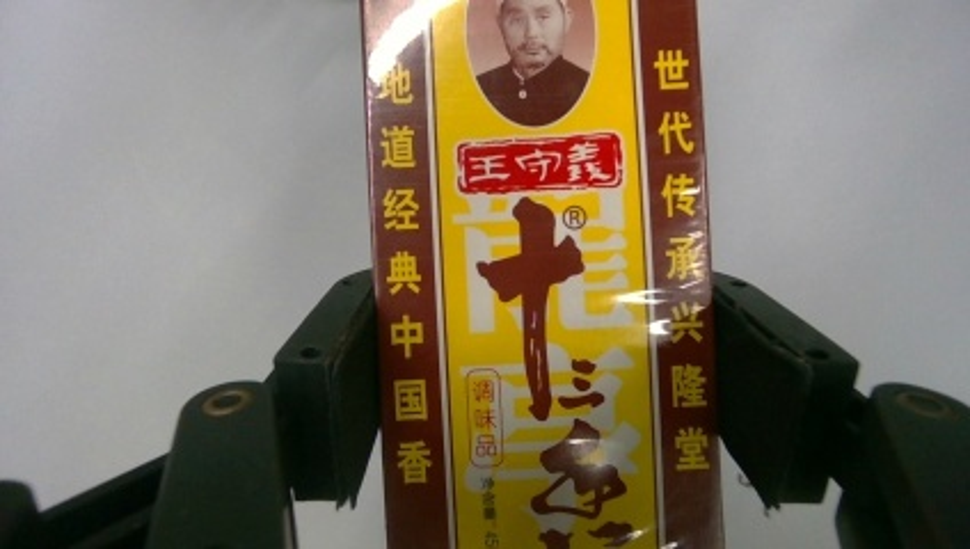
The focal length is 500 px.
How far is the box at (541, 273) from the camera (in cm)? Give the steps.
Physical size ≈ 5.2 cm
Edge pixels: (376, 281), (707, 267)
Apparent size = sqrt((707 - 376)^2 + (281 - 267)^2) = 331 px
Distance from the camera = focal length * physical size / apparent size = 500 * 5.2 / 331 = 7.9 cm
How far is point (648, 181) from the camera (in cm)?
7.7
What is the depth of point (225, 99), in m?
0.19
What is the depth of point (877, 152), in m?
0.15
